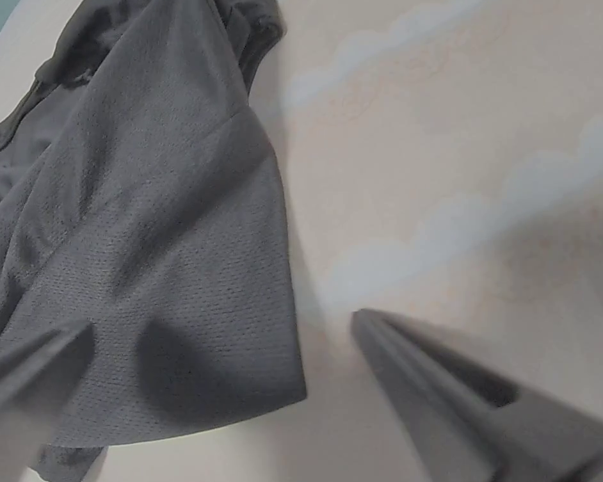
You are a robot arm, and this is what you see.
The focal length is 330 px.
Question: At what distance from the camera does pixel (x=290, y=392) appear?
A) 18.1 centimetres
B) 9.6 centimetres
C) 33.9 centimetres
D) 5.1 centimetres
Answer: B

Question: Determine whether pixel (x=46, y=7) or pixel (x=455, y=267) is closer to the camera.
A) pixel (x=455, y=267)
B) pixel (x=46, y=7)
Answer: A

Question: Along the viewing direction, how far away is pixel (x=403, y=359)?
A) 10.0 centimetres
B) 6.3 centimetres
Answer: A

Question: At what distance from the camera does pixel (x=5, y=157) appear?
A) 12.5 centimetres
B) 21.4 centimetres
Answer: B

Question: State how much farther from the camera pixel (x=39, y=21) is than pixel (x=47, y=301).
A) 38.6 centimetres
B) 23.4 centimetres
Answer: B

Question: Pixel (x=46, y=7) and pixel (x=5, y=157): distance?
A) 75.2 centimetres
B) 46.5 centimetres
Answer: B

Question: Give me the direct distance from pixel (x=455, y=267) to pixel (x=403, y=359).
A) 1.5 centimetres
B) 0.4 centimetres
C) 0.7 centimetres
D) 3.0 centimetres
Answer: D

